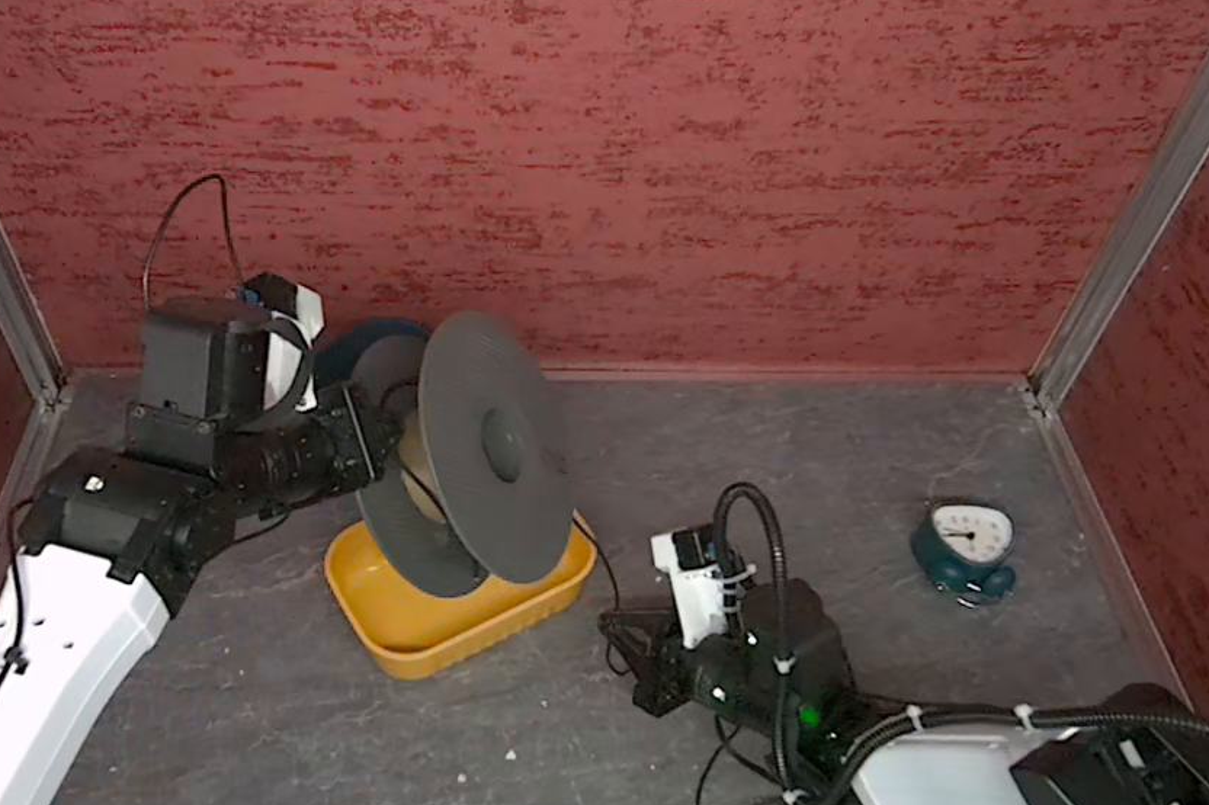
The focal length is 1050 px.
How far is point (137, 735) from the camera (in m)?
0.954
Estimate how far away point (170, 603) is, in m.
0.523
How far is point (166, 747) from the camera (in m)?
0.952
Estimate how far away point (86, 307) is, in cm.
120.5
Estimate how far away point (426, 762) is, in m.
0.942
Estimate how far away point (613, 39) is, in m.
0.937
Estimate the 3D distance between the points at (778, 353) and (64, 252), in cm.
81.4
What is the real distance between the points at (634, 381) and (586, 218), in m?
0.236
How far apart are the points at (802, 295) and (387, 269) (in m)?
0.464
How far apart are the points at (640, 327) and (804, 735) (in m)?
0.596
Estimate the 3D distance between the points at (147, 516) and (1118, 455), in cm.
107.5
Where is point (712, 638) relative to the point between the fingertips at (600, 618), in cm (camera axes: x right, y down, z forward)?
8.1, 0.5, -8.0
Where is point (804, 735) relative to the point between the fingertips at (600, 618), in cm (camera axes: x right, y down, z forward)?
12.8, 6.1, -16.7
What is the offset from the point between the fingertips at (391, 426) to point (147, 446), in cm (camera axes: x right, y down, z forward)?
-10.8, 2.0, -19.7
